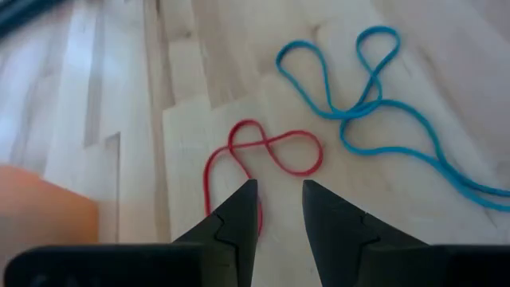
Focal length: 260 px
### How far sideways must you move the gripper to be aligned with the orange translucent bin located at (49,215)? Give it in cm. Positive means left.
14

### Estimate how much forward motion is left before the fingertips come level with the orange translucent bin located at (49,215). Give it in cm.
4

